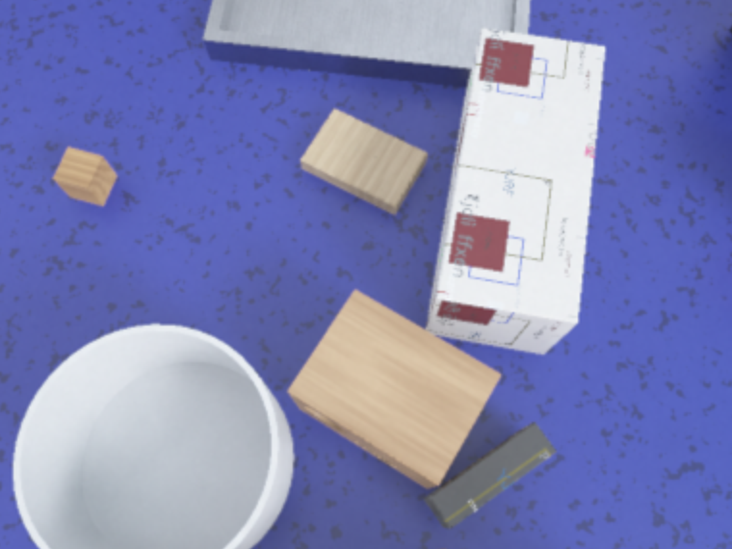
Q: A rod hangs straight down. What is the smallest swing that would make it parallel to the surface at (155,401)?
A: approx. 90 deg
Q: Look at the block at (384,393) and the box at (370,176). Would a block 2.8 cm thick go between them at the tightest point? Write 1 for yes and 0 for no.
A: 1
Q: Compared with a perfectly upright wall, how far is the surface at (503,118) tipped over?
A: approx. 90 deg
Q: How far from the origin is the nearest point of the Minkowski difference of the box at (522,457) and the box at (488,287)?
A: approx. 3.7 cm
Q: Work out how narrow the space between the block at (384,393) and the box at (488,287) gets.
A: approx. 1.1 cm
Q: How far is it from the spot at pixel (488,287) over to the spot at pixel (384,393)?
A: approx. 5.9 cm
